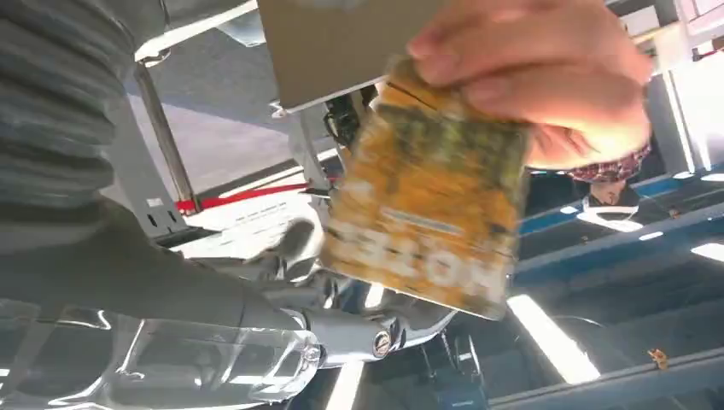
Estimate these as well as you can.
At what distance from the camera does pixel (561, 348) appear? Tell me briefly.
In camera coordinates, pixel (561, 348) has a depth of 2.55 m.
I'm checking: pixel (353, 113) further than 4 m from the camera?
no
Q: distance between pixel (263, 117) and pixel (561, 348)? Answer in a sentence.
The vector from pixel (263, 117) to pixel (561, 348) has a length of 3.14 m.
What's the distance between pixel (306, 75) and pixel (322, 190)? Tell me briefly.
The distance of pixel (306, 75) from pixel (322, 190) is about 3.30 m.
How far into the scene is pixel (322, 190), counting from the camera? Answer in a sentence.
In this image, the depth of pixel (322, 190) is roughly 3.53 m.
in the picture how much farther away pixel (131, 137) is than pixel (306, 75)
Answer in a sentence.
The depth offset of pixel (131, 137) relative to pixel (306, 75) is 1.05 m.
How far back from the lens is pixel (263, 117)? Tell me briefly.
Pixel (263, 117) has a depth from the camera of 3.54 m.
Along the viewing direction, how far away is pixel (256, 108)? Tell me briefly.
The distance between the lens and pixel (256, 108) is 3.30 m.
